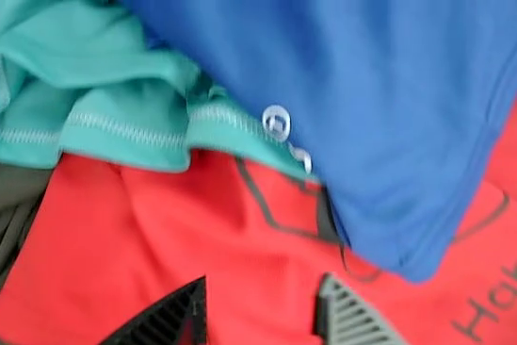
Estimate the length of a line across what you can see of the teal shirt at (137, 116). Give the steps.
True span ≈ 7.0 cm
Edge pixels: (135, 166), (142, 25)
Apparent span = √((142 - 135)² + (166 - 25)²) = 141 px
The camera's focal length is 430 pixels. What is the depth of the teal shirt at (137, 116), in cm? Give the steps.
Depth = focal length · true span / apparent span = 430 · 7.0 / 141 = 21.3 cm
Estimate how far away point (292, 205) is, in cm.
21.3
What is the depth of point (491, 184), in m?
0.225
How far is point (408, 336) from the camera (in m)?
0.220
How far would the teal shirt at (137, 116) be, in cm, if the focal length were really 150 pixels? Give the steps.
Depth = focal length · true span / apparent span = 150 · 7.0 / 141 = 7.4 cm
